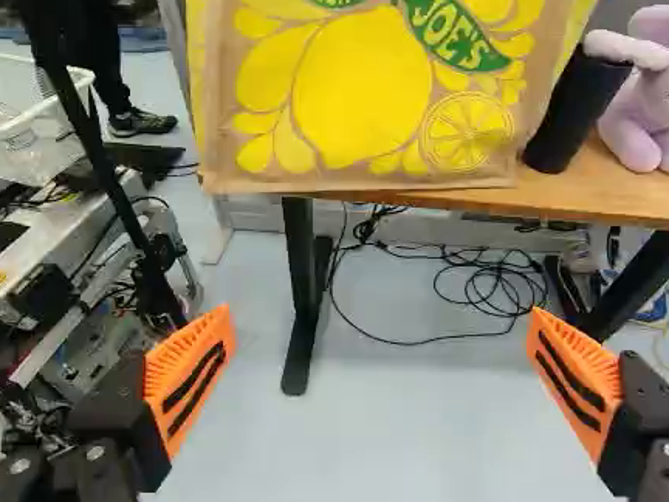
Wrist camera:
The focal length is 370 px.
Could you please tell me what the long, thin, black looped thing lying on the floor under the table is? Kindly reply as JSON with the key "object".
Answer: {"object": "cable"}
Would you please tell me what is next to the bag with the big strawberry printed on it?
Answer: The large fruit printed on the bag is a lemon rather than a strawberry, and a black cylinder stands next to the bag.
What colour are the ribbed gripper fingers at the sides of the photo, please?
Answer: The ribbed gripper fingers are orange with black strips.
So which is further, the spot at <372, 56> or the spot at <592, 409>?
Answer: The spot at <372, 56>.
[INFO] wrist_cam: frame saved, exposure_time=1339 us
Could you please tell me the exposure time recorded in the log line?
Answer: 1339 us
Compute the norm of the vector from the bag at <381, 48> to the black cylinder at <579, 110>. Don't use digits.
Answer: Twenty-nine centimetres.
